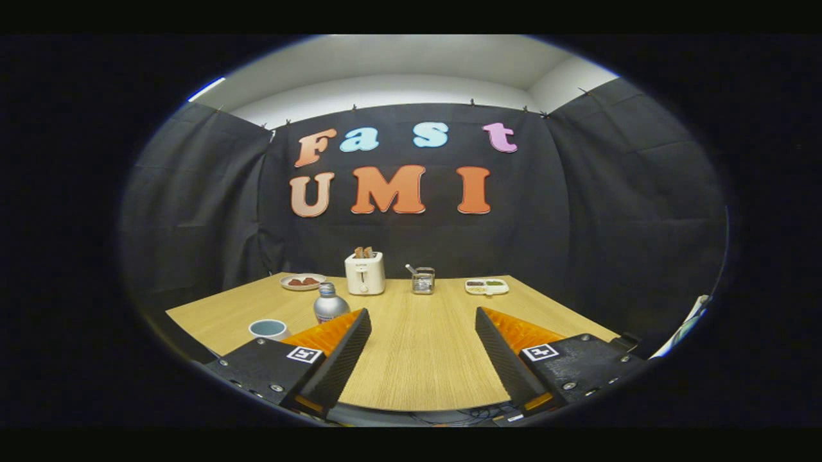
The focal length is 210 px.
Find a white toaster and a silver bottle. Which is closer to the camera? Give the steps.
White toaster: pixel (365, 272), depth ≈ 75.7 cm
Silver bottle: pixel (330, 303), depth ≈ 38.3 cm
Compare the depths: 38.3 < 75.7
Closer: silver bottle
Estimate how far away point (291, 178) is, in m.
1.03
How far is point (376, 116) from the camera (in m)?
0.97
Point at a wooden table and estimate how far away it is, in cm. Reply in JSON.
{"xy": [417, 359], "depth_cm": 34.2}
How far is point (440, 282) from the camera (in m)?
0.91
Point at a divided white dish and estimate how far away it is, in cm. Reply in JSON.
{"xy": [487, 286], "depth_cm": 74.1}
